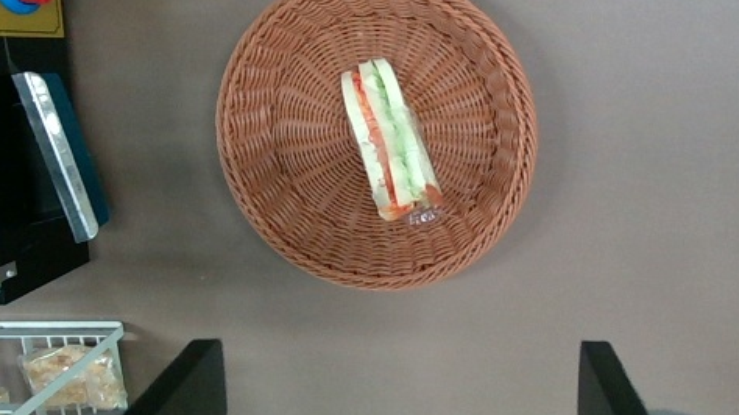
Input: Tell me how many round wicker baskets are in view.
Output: One basket
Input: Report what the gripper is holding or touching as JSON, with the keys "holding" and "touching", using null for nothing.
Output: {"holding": null, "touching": null}
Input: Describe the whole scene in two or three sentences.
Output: A round, reddish-brown wicker basket sits on a plain grey surface with a wrapped sandwich inside it. At the lower left is part of a light-coloured rack or basket with a clear-wrapped, pale item in it, and a dark object with a shiny metallic strip is at the left edge. Two black gripper fingers show at the bottom of the photo.
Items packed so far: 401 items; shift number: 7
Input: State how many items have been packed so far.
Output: So far, 401 items have been packed.
Input: how far left-right is the sandwich near column 390, row 141 relative to the hand
Round it.
Output: Should be 4 cm left.
